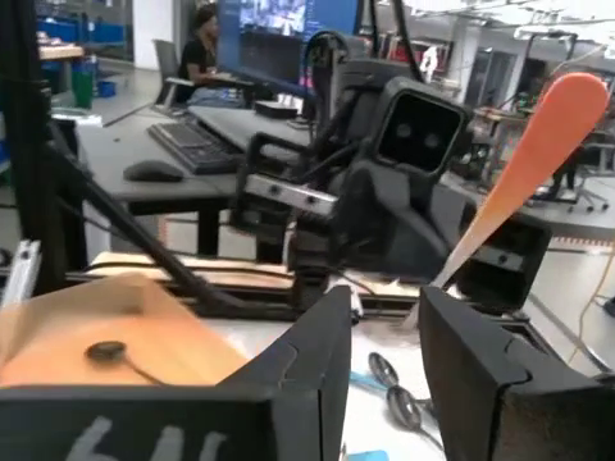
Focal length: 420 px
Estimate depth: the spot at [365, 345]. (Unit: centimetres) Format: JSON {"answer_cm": 61.4}
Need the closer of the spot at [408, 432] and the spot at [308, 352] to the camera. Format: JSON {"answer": "spot at [308, 352]"}
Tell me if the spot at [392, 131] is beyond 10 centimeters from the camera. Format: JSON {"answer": true}
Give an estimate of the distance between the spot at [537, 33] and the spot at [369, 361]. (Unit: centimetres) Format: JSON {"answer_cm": 515.0}
